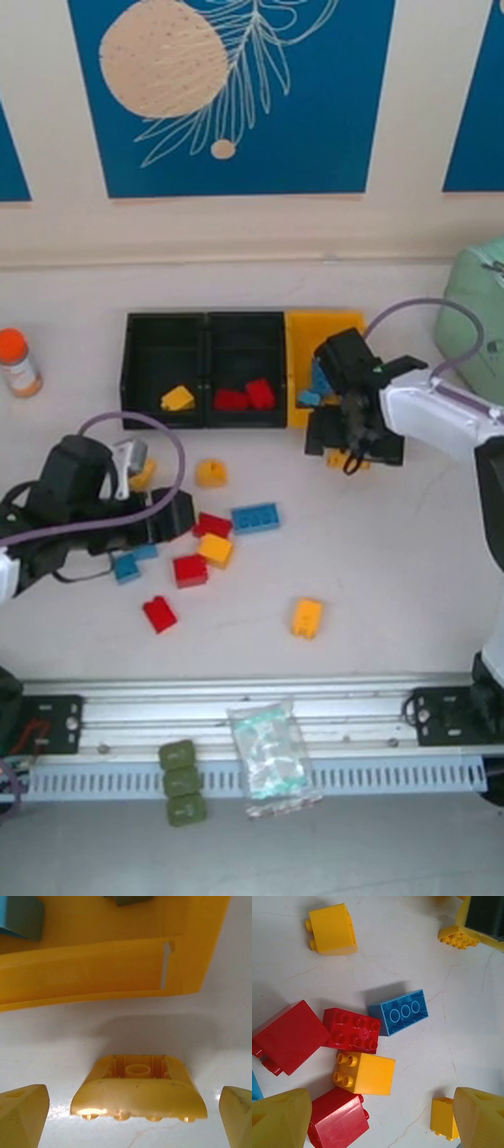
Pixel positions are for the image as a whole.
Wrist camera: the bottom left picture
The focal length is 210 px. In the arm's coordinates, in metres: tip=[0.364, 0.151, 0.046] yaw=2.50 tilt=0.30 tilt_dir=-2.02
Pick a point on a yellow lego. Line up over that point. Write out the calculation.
Yellow lego: pixel (138, 1093)
Spot straight below the gripper: (134, 1095)
Error right in the picture ≈ 0.002 m
Error up in the picture ≈ 0.003 m
Picture right, in the arm's axes = (cos(yaw), sin(yaw)) = (cos(2.50), sin(2.50)) = (-0.801, 0.598)
Picture up, in the arm's axes = (-sin(yaw), cos(yaw)) = (-0.598, -0.801)
Move = error right × picture right + error up × picture up = 0.002 × (-0.801, 0.598) + 0.003 × (-0.598, -0.801) = (-0.003, -0.001) m
Goal = tip + move = (0.364, 0.151) + (-0.003, -0.001) = (0.361, 0.150) m
Distance to move = √((-0.003)² + (-0.001)²) = 0.003 m
Lined up before moving (within 0.02 m)? 0.003 < 0.02, so yes
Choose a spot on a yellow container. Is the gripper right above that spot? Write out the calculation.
Yellow container: pixel (96, 964)
Spot straight below the gripper: (134, 1095)
Error right in the picture ≈ -0.012 m
Error up in the picture ≈ 0.057 m
Picture right, in the arm's axes = (cos(yaw), sin(yaw)) = (cos(2.50), sin(2.50)) = (-0.801, 0.598)
Picture up, in the arm's axes = (-sin(yaw), cos(yaw)) = (-0.598, -0.801)
Move = error right × picture right + error up × picture up = -0.012 × (-0.801, 0.598) + 0.057 × (-0.598, -0.801) = (-0.024, -0.053) m
Goal = tip + move = (0.364, 0.151) + (-0.024, -0.053) = (0.340, 0.098) m
Distance to move = √((-0.024)² + (-0.053)²) = 0.058 m
Lined up (within 0.02 m)? 0.058 ≥ 0.02, so no
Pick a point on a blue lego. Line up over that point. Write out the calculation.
Blue lego: pixel (7, 914)
Spot straight below the gripper: (134, 1095)
Error right in the picture ≈ -0.050 m
Error up in the picture ≈ 0.076 m
Picture right, in the arm's axes = (cos(yaw), sin(yaw)) = (cos(2.50), sin(2.50)) = (-0.801, 0.598)
Picture up, in the arm's axes = (-sin(yaw), cos(yaw)) = (-0.598, -0.801)
Move = error right × picture right + error up × picture up = -0.050 × (-0.801, 0.598) + 0.076 × (-0.598, -0.801) = (-0.005, -0.091) m
Goal = tip + move = (0.364, 0.151) + (-0.005, -0.091) = (0.359, 0.060) m
Distance to move = √((-0.005)² + (-0.091)²) = 0.091 m
Lined up before moving (within 0.02 m)? 0.091 ≥ 0.02, so no
